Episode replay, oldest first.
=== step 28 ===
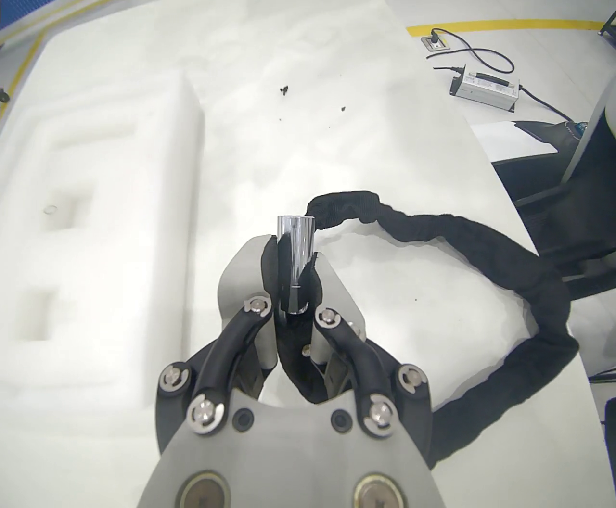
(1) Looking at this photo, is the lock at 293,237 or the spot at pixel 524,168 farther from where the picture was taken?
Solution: the spot at pixel 524,168
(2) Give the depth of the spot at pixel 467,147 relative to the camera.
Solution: 22.1 centimeters
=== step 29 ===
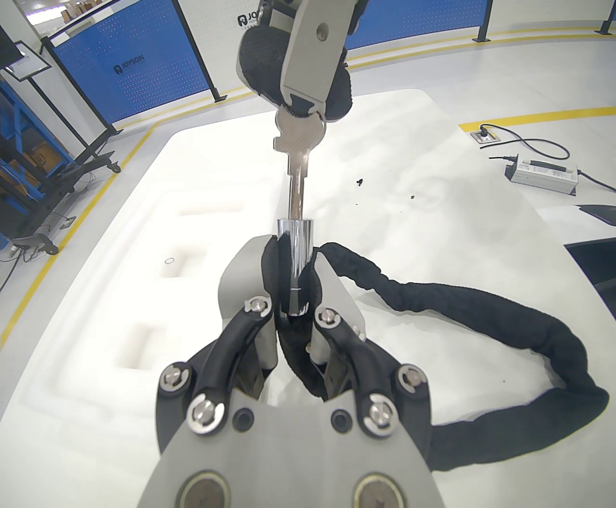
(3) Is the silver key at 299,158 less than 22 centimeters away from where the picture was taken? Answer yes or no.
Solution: yes
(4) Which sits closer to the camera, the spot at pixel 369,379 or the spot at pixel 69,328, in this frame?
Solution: the spot at pixel 369,379
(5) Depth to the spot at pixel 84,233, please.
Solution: 159.4 centimeters
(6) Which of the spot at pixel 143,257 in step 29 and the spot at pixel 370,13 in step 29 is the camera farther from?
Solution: the spot at pixel 370,13 in step 29
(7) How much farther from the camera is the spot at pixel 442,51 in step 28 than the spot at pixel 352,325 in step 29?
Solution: 102.8 centimeters
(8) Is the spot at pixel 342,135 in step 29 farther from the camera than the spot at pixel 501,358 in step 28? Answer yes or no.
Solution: yes
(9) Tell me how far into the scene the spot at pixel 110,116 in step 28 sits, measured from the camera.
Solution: 22.2 centimeters
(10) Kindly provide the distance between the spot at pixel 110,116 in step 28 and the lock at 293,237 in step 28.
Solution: 25.5 centimeters
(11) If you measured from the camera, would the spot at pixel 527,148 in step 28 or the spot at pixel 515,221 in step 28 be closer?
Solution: the spot at pixel 515,221 in step 28
